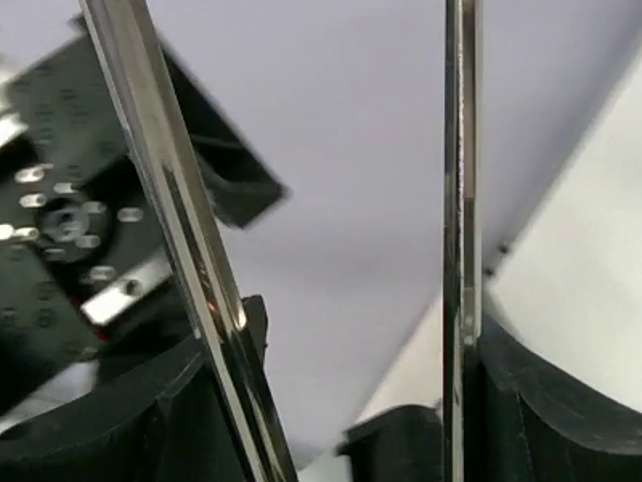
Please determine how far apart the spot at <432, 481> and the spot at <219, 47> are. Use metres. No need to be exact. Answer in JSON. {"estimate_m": 0.40}
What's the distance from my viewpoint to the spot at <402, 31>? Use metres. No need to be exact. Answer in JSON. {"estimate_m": 0.58}
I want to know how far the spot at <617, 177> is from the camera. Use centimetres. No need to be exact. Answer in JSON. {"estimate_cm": 51}
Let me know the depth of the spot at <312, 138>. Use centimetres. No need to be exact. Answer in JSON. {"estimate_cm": 62}
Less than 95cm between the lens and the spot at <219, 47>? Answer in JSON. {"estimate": true}
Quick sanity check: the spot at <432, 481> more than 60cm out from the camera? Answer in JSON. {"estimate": false}
